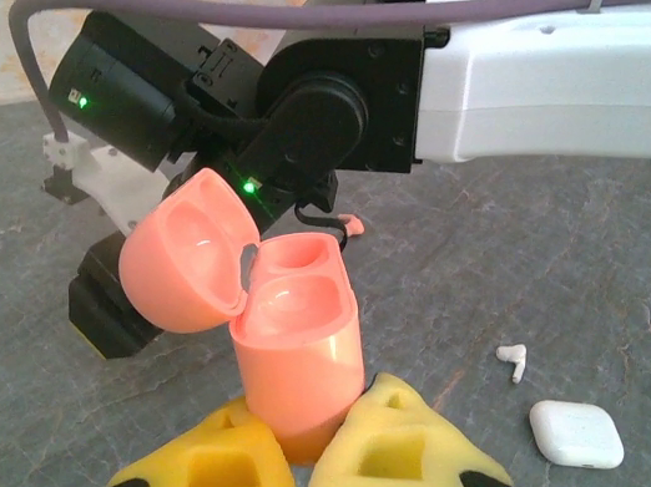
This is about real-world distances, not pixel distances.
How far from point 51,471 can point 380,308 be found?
0.877 feet

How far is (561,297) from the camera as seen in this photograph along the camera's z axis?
0.471 metres

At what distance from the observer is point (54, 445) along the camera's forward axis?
30.3cm

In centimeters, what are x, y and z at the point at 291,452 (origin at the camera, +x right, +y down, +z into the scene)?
(-0.6, 3.4, 8.0)

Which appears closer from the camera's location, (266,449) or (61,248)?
(266,449)

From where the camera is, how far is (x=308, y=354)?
0.073 meters

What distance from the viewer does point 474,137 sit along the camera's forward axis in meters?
0.199

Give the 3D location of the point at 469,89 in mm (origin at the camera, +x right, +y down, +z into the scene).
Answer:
(54, -58, 186)

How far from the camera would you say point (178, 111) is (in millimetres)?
218

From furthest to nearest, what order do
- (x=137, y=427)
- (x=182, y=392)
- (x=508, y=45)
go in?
(x=182, y=392), (x=137, y=427), (x=508, y=45)

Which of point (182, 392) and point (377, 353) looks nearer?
point (182, 392)

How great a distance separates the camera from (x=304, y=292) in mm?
87

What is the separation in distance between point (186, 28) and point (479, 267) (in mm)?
358

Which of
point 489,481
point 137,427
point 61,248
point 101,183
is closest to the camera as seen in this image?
point 489,481

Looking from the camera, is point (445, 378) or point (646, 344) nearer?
point (445, 378)

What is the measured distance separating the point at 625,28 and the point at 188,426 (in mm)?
318

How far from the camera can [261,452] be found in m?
0.069

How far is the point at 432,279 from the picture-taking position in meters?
0.459

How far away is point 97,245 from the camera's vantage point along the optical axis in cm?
27.3

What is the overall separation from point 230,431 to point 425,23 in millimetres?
159

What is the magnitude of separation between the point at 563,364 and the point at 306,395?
1.316ft

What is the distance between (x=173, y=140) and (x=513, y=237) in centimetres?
40.1

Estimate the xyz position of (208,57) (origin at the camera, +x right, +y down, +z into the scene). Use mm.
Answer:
(-54, -86, 222)
